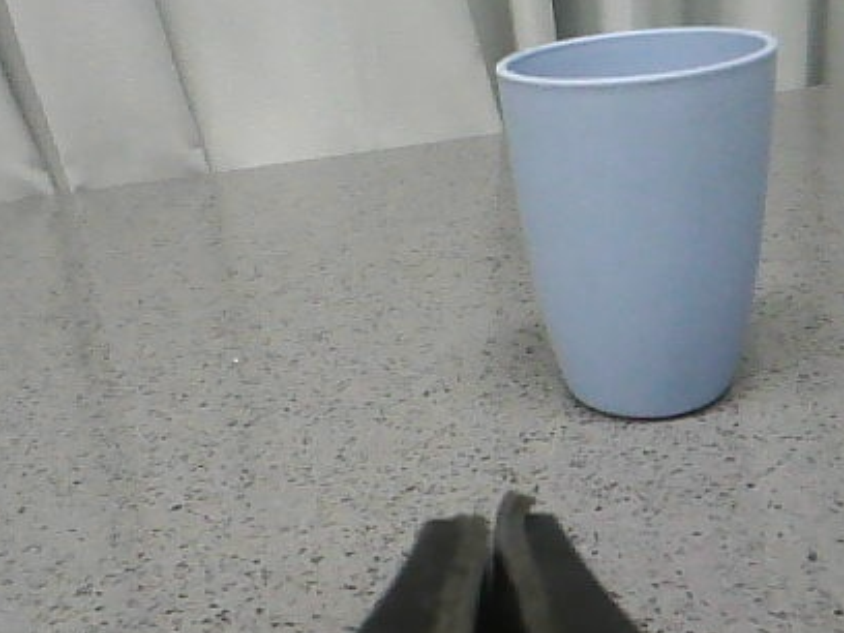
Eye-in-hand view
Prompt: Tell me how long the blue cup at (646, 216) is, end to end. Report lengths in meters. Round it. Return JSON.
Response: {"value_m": 0.12}

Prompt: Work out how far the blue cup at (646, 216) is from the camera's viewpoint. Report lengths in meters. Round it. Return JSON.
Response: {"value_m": 0.27}

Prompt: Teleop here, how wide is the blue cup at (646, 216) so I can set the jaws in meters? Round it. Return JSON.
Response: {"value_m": 0.07}

